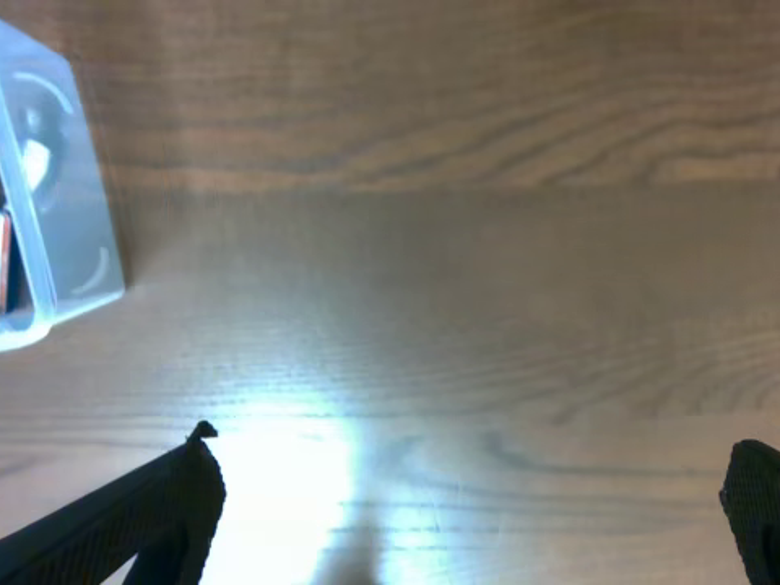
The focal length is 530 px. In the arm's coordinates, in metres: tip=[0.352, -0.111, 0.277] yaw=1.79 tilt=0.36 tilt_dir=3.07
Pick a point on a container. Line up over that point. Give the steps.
Container: at (15, 96)
Spot straight below the gripper: (426, 302)
Offset right in the image ~ -0.220 m
Offset up in the image ~ 0.119 m
Image right, in the arm's axes = (cos(yaw), sin(yaw)) = (cos(1.79), sin(1.79)) = (-0.217, 0.976)
Image up, in the arm's axes = (-sin(yaw), cos(yaw)) = (-0.976, -0.217)
Move = offset right * image right + offset up * image up = -0.220 * (-0.217, 0.976) + 0.119 * (-0.976, -0.217) = (-0.068, -0.241) m
Goal = tip + move = (0.352, -0.111) + (-0.068, -0.241) = (0.284, -0.352) m
Length of the move = sqrt((-0.068)**2 + (-0.241)**2) = 0.250 m
Lined up to begin with (within 0.02 m)? 0.250 >= 0.02, so no
